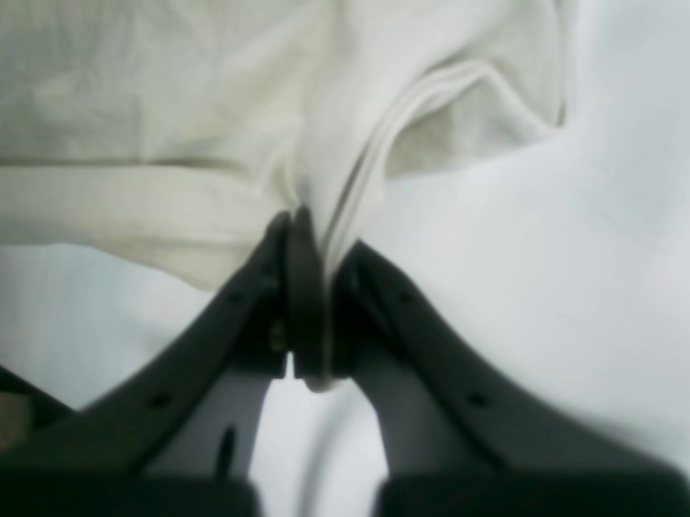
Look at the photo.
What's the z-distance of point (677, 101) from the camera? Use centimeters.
It's about 12.4 centimeters away.
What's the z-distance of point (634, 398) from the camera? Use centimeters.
It's about 13.1 centimeters away.
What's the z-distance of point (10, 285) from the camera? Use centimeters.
It's about 31.3 centimeters away.
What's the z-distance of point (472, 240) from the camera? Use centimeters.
It's about 15.1 centimeters away.
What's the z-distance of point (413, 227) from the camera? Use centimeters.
It's about 16.0 centimeters away.
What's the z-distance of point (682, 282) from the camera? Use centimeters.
It's about 12.5 centimeters away.
